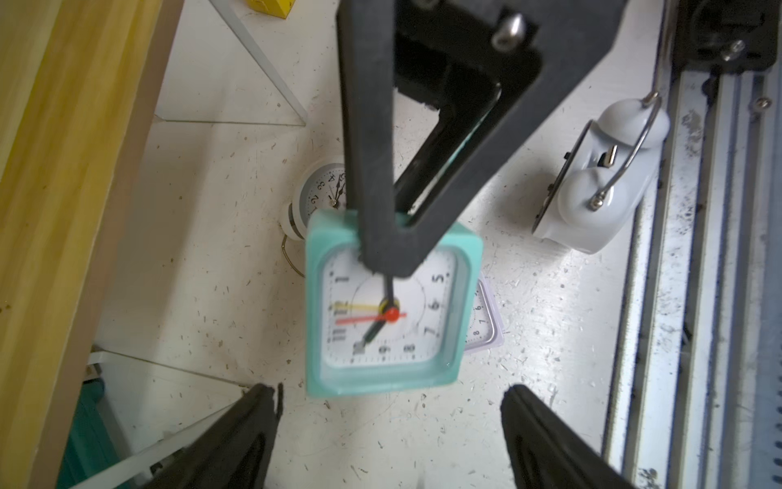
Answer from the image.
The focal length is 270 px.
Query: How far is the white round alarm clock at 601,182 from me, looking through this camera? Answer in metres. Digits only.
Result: 0.155
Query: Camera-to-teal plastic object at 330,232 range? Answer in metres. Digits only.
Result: 0.080
